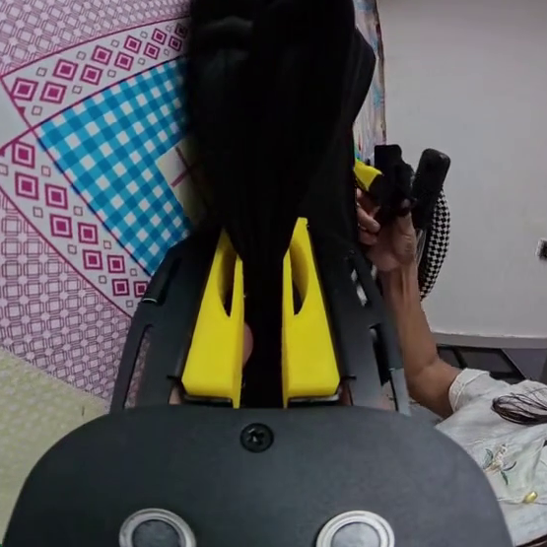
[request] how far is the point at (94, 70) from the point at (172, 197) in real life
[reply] 0.065 m
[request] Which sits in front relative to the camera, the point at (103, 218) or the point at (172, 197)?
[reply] The point at (103, 218)
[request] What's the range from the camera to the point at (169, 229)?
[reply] 0.120 m
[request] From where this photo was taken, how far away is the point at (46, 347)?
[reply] 0.075 m
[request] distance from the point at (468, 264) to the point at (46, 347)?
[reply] 1.540 m
